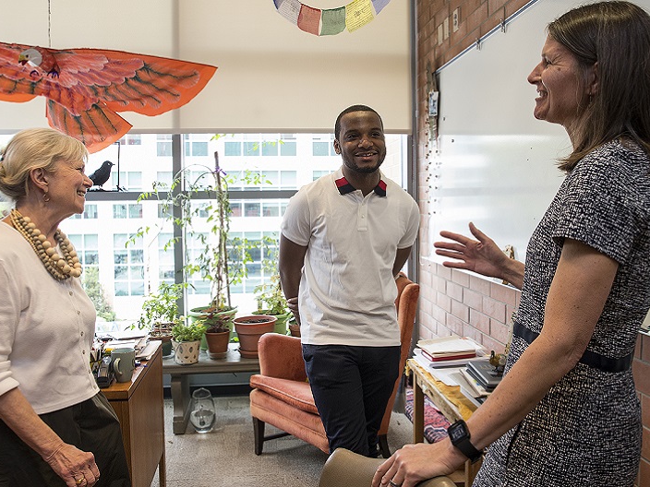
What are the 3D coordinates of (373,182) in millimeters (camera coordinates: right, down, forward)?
(183, -232, 2371)

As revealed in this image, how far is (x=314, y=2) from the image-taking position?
12.3 ft

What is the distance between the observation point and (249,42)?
4.23 metres

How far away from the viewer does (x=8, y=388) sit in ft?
4.91

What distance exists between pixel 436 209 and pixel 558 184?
5.18 feet

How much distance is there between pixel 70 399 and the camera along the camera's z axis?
167cm

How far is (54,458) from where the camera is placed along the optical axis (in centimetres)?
156

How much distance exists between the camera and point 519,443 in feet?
3.50

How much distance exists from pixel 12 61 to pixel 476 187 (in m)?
2.15

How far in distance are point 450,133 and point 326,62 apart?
114 cm

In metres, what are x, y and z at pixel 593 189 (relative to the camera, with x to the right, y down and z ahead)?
(0.41, -0.08, 0.95)

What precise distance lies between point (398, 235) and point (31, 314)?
133cm

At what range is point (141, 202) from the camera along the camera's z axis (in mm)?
4498

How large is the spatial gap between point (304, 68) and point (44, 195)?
2.82 meters

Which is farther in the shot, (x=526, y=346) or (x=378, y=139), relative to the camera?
(x=378, y=139)

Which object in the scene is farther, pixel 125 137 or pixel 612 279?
pixel 125 137

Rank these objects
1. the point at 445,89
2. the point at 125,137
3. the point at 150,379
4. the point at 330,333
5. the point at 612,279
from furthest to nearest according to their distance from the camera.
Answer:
the point at 125,137
the point at 445,89
the point at 150,379
the point at 330,333
the point at 612,279

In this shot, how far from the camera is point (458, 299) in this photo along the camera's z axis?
3555 millimetres

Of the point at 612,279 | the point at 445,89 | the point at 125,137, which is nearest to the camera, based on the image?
the point at 612,279

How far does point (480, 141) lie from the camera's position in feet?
10.2

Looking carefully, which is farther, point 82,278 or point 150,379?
point 82,278

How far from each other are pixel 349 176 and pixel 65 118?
1.54m

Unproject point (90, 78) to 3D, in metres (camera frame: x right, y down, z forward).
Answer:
(-1.00, -0.70, 2.69)
